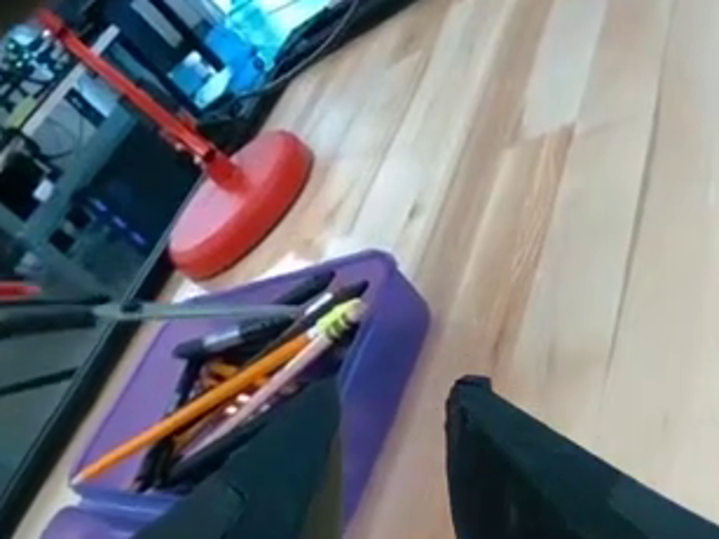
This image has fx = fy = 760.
how far behind point x=296, y=514, depth-wise, is point x=476, y=66? Give it in m.

About 0.466 m

Where along the depth axis is point x=612, y=258, counting from the camera? Give it in m.

About 0.316 m

I'd like the distance from the camera to point x=551, y=483. Give it in m.

About 0.074 m

